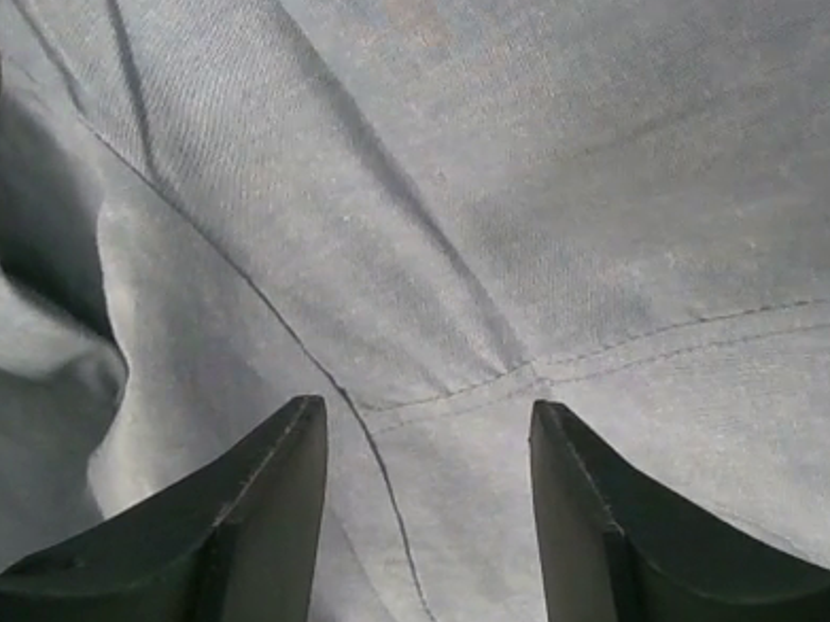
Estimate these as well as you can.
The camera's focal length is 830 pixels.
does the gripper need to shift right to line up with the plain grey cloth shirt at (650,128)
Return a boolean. true
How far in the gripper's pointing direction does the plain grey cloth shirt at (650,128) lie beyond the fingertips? 2.1 inches
